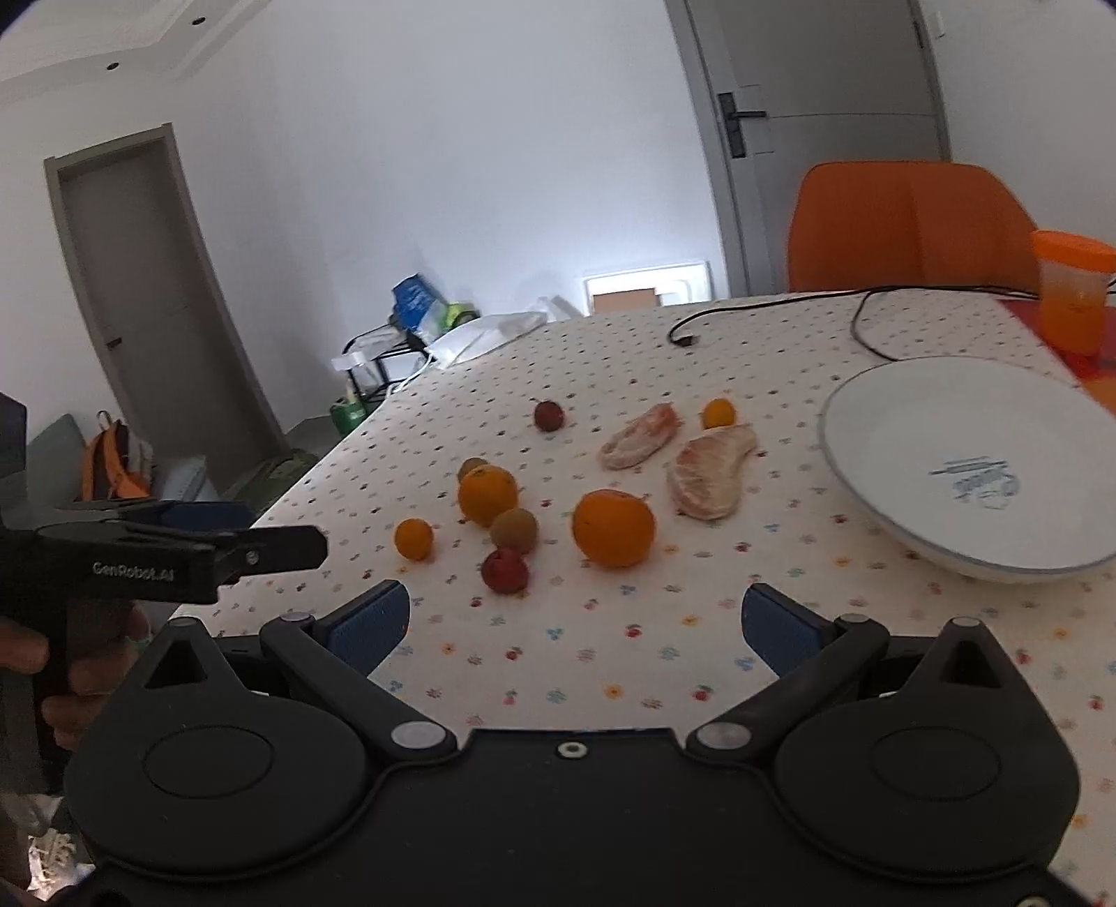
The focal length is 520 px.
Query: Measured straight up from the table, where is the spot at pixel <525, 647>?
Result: Its height is 0.0in.
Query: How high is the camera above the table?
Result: It's 7.3in up.
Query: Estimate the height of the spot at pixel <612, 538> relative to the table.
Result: It's 0.9in up.
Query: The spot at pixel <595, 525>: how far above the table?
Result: Its height is 1.1in.
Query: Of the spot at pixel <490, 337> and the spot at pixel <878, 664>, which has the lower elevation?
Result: It's the spot at pixel <490, 337>.
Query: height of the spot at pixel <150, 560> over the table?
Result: Its height is 4.9in.
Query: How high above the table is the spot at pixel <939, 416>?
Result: It's 0.6in up.
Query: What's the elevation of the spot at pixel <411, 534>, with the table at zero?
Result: It's 0.7in up.
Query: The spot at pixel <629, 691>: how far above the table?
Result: It's 0.0in up.
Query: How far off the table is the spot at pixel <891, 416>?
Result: It's 0.8in up.
